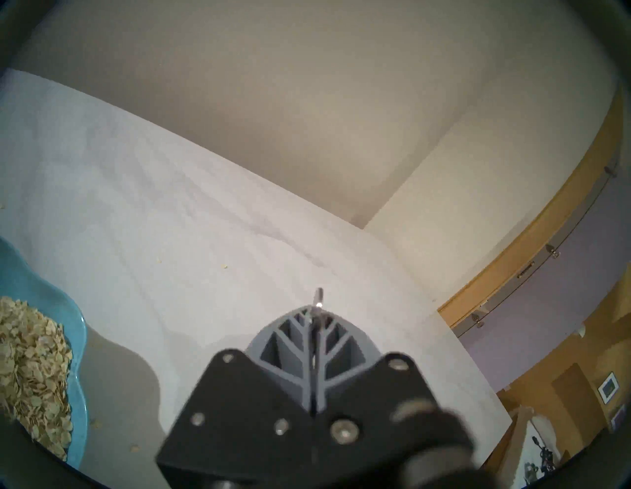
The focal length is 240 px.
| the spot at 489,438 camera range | 423 mm. |
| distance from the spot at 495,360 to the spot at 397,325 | 1605 mm. |
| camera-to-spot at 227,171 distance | 643 mm. |
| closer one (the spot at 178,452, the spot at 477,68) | The spot at 178,452. |
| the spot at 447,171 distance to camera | 1072 mm. |
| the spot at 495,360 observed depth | 1532 mm. |
